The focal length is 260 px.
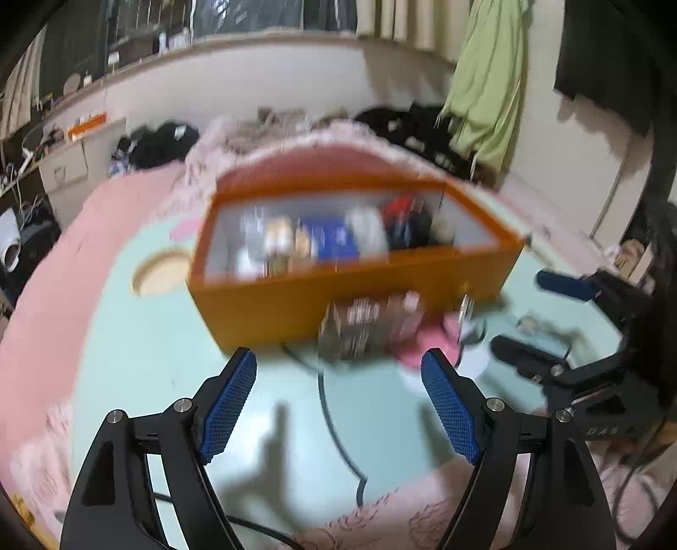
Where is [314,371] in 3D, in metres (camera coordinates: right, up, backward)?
(-0.014, -0.058, -0.163)

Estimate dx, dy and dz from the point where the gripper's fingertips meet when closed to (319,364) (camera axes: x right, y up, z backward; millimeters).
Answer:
(-11, -19, -36)

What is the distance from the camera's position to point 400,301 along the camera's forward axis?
156 millimetres

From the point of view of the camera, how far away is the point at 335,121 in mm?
1039

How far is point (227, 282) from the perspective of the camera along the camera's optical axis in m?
0.124

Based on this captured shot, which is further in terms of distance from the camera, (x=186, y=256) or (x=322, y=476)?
(x=186, y=256)

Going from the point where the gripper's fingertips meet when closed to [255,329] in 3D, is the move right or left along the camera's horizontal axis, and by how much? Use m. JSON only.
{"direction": "left", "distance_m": 0.051}

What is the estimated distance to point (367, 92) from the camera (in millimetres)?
1088

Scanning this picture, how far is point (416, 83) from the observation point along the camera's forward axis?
1.066 m

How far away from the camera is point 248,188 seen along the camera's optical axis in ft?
0.705

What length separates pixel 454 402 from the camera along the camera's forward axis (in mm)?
76

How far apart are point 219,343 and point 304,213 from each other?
0.466 ft

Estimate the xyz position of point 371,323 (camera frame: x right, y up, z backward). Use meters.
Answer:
(0.020, -0.024, -0.149)

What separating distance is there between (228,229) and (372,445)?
8.43 inches

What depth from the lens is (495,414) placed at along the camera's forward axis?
0.063 metres

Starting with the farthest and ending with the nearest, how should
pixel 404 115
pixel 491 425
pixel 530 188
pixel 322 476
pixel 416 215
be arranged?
pixel 404 115, pixel 530 188, pixel 416 215, pixel 322 476, pixel 491 425

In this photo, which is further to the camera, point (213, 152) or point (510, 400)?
point (213, 152)

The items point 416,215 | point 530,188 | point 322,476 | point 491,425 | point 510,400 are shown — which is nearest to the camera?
point 491,425

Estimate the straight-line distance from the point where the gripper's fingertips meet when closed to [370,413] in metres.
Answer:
0.050

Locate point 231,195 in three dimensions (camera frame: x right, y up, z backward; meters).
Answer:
(-0.095, 0.078, -0.214)

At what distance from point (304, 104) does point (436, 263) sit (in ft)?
4.261

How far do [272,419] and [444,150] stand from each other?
1310 mm

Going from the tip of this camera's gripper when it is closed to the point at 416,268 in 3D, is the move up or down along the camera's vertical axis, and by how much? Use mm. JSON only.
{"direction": "up", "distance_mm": 43}

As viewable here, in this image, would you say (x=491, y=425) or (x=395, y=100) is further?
(x=395, y=100)

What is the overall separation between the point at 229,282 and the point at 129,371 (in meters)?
0.126

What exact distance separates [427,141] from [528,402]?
4.179 feet

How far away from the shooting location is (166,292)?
205 mm
